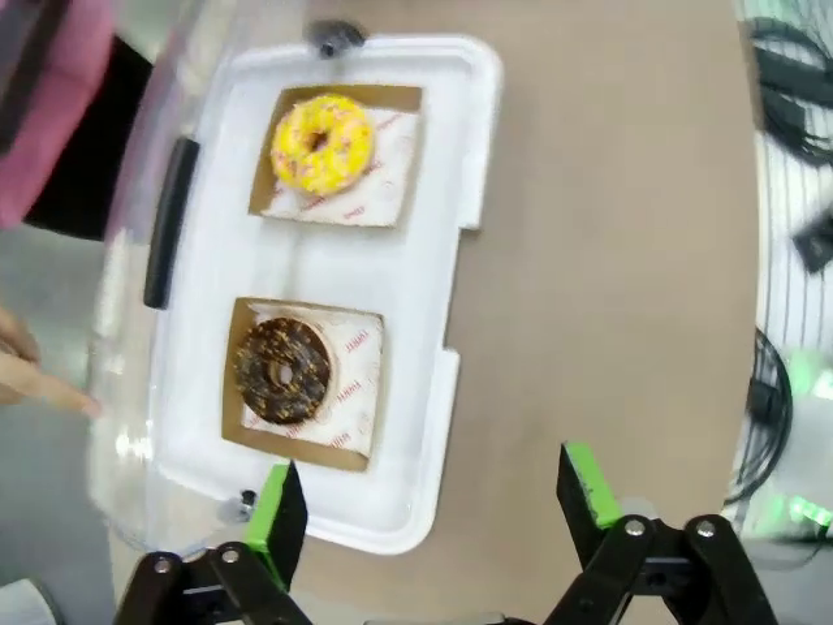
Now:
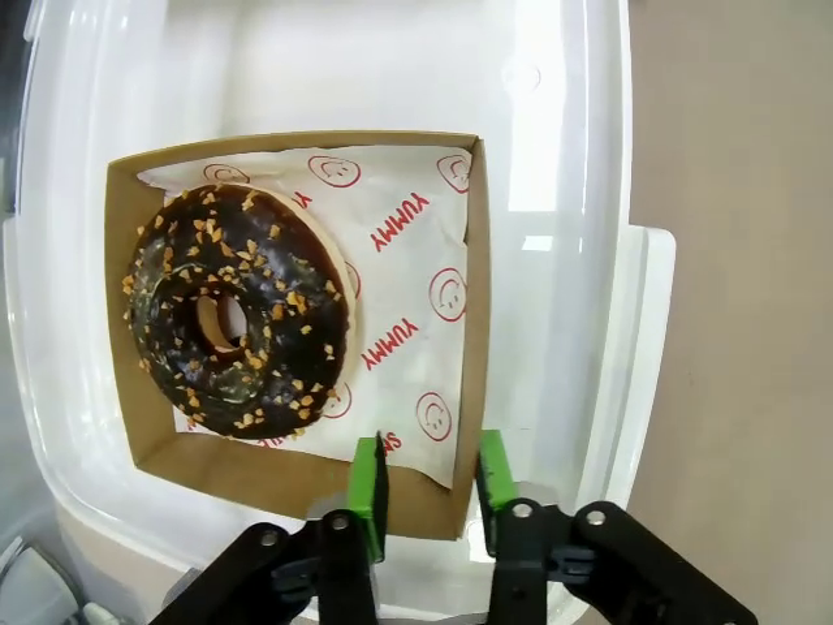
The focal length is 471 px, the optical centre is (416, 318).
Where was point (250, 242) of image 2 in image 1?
[298, 343]
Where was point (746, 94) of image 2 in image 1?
[518, 288]
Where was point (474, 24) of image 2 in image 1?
[394, 259]
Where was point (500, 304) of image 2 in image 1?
[394, 378]
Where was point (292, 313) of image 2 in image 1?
[311, 371]
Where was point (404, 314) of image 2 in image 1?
[355, 378]
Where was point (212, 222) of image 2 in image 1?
[285, 333]
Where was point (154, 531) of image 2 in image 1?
[216, 481]
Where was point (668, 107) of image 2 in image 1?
[475, 297]
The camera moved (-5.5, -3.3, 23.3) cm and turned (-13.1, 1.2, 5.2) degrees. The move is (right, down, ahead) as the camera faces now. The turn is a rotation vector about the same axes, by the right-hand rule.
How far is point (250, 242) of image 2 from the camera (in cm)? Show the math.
Same point in image 1: (298, 343)
Lens distortion: too large to triangulate
Depth: about 13.3 cm
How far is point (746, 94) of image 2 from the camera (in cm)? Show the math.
Same point in image 1: (518, 288)
Lens distortion: too large to triangulate
Depth: about 13.2 cm
